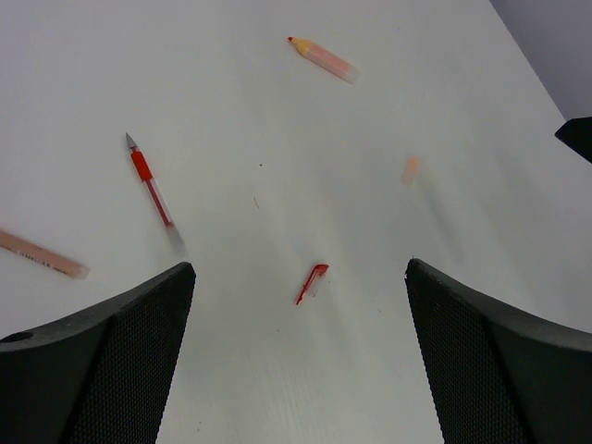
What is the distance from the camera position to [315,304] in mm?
348

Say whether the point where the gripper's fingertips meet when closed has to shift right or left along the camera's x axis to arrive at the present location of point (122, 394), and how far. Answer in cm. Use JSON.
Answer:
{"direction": "left", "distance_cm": 4.4}

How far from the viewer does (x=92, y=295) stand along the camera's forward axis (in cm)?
29.2

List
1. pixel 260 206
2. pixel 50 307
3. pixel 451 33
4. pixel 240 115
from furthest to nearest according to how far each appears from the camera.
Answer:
1. pixel 451 33
2. pixel 240 115
3. pixel 260 206
4. pixel 50 307

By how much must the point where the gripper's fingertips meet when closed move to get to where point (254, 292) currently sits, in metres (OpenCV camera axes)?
(-0.041, 0.045, 0.185)

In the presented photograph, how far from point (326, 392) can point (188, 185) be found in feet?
0.761

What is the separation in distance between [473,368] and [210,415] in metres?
0.255

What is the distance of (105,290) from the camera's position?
29.7 centimetres

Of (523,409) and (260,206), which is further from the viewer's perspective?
(260,206)

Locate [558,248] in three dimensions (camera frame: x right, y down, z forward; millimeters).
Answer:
(348, 33, 486)

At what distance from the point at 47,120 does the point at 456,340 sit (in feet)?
1.273

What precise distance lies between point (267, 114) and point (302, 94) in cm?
5.9

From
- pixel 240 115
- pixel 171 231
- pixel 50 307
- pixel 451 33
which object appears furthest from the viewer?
pixel 451 33

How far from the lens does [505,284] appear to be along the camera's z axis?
432mm

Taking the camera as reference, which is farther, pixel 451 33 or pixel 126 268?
pixel 451 33

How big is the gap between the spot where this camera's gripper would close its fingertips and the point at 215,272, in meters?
0.198

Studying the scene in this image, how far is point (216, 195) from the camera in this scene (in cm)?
35.9

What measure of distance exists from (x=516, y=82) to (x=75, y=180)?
67.2 cm

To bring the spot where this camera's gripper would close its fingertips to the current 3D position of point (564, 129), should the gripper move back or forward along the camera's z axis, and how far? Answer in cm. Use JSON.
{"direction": "forward", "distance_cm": 6.8}

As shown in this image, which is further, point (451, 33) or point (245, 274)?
point (451, 33)

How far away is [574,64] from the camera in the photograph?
0.641 meters

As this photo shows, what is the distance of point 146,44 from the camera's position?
1.322 feet

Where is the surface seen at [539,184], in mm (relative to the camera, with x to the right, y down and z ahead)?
(349, -57, 525)

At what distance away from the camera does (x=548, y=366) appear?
63 millimetres

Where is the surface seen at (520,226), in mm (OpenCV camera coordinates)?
(291, 3, 478)

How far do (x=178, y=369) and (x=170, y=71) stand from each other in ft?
1.013

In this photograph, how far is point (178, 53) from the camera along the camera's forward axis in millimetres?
412
